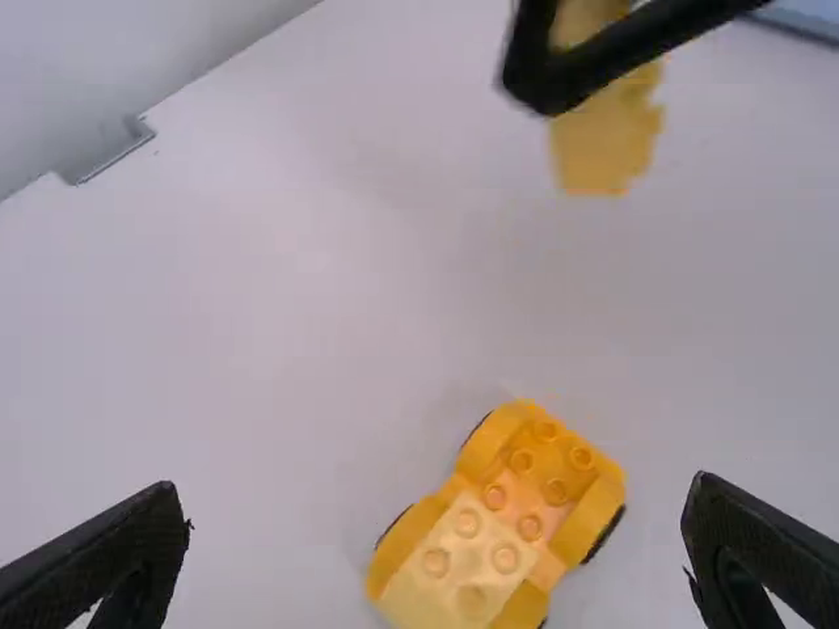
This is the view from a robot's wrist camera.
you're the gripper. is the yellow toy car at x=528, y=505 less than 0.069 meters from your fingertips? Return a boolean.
False
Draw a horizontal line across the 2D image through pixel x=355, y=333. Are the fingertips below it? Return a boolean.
True.
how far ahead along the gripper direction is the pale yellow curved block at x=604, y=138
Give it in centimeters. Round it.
6 centimeters.
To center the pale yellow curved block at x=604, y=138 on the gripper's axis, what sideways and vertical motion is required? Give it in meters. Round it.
0.04 meters to the right / 0.06 meters up.
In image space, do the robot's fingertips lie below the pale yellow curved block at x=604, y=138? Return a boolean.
True.
